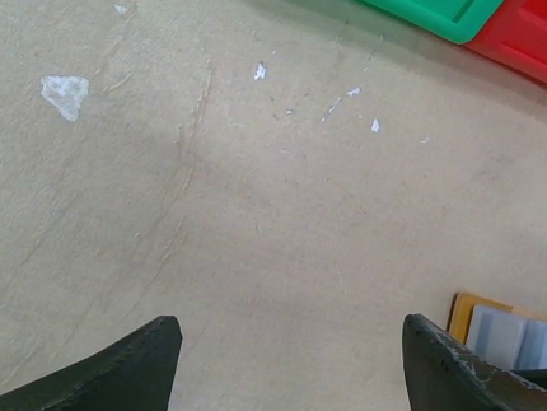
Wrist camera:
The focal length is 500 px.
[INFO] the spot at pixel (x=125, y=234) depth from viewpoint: 8.2 inches
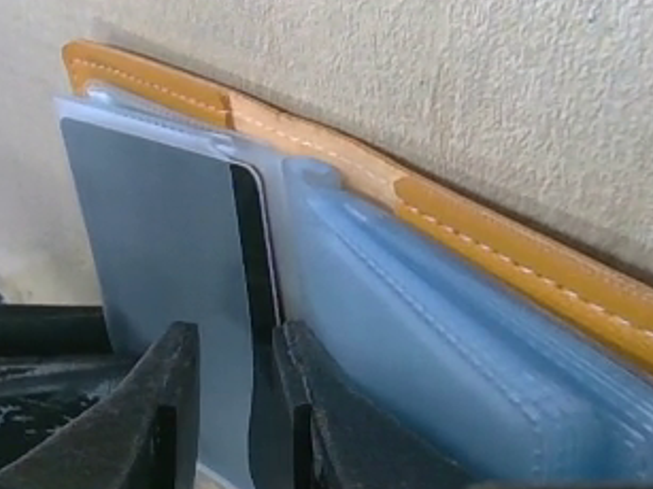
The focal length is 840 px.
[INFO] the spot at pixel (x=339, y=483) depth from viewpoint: 3.1 inches
